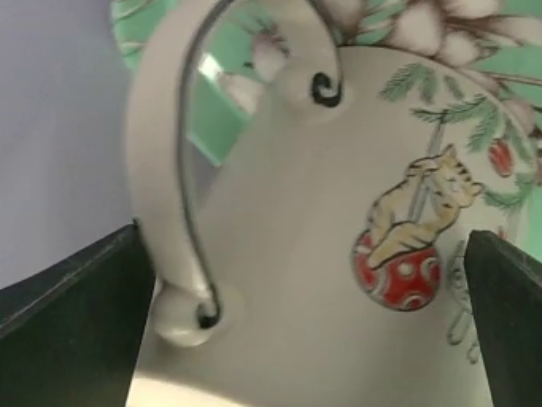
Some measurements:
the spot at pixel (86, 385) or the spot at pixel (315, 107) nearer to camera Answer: The spot at pixel (86, 385), by the look of it.
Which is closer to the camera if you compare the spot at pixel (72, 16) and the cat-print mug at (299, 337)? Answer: The cat-print mug at (299, 337) is the nearer one.
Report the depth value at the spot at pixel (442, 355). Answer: It's about 142 millimetres away.
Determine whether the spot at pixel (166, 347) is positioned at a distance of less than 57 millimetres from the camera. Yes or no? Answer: no
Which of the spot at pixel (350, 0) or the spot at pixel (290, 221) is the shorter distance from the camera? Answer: Closer: the spot at pixel (290, 221)
